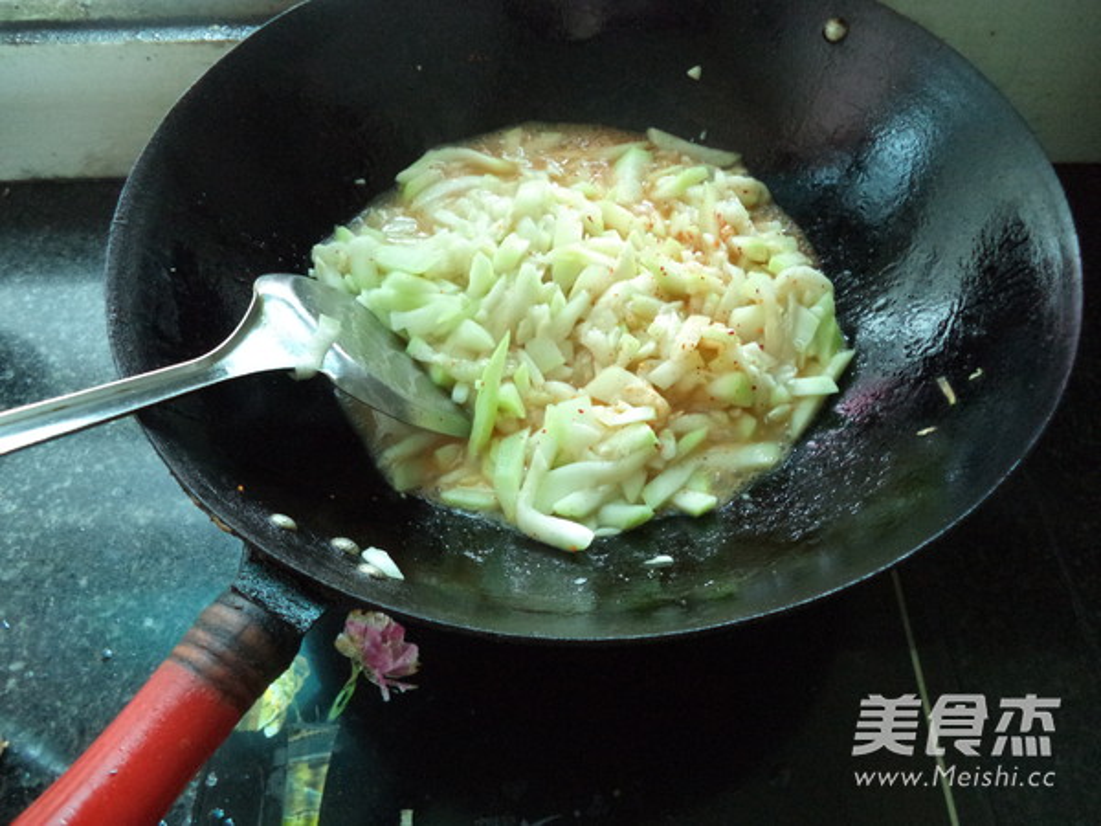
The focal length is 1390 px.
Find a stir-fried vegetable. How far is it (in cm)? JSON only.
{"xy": [593, 325], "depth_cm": 46.2}
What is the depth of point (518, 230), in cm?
47.8
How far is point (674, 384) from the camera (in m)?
0.458
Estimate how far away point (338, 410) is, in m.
0.457
